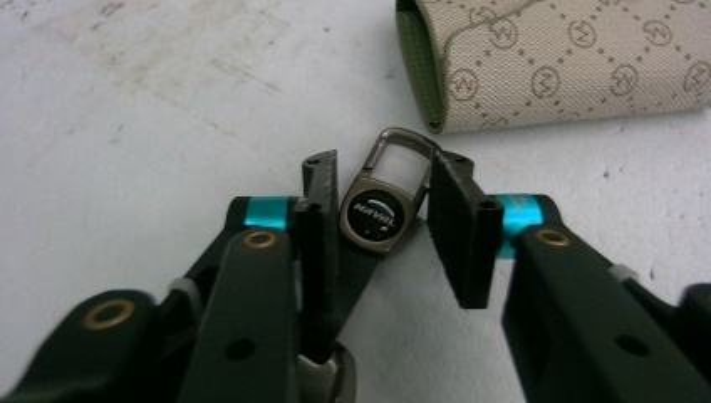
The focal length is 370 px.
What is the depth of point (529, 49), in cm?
10.0
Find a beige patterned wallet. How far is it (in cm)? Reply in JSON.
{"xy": [517, 62], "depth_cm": 10.0}
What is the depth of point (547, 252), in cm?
6.6
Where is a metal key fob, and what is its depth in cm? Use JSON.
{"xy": [378, 209], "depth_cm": 9.7}
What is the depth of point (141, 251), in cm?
10.4
